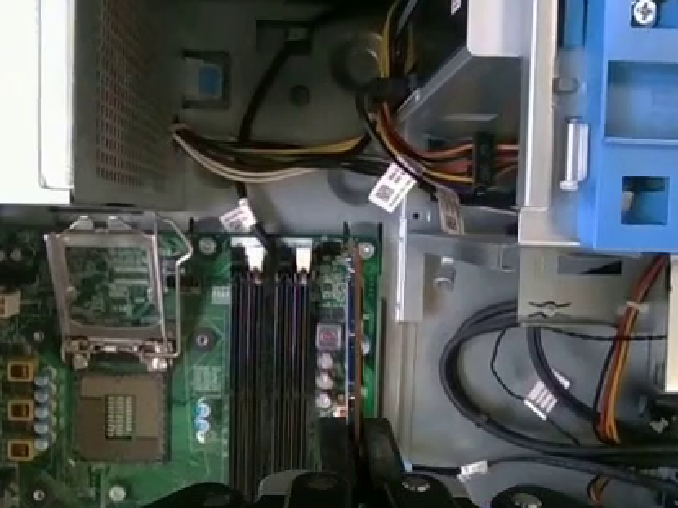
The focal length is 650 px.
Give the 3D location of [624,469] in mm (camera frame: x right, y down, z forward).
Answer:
(129, 97, 294)

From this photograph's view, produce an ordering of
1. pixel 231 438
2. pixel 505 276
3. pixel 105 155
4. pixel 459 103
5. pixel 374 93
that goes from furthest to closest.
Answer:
pixel 505 276 → pixel 231 438 → pixel 374 93 → pixel 459 103 → pixel 105 155

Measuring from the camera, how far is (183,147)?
279mm

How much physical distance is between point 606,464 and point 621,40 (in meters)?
0.213

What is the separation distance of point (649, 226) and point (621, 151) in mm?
18

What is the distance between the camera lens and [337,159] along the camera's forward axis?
0.294 meters

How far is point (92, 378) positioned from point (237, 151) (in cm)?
12.3

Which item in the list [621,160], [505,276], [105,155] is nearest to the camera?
[621,160]

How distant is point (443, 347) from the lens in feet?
1.045

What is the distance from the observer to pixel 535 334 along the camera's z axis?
0.290m

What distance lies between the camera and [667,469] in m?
0.303

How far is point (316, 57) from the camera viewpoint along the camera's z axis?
302 mm

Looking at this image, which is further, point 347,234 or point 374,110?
point 347,234

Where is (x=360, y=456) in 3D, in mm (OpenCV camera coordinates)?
(5, 47, 150)

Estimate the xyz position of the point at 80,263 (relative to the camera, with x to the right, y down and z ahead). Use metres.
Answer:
(-0.118, 0.005, 0.289)

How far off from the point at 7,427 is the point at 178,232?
0.127 m

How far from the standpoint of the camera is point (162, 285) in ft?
0.907

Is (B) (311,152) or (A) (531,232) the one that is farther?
(B) (311,152)

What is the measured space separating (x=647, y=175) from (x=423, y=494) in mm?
87

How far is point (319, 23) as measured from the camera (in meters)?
0.300

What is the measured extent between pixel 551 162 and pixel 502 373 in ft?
0.622

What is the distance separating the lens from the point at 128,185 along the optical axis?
20.1 cm

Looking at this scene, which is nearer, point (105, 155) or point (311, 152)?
point (105, 155)
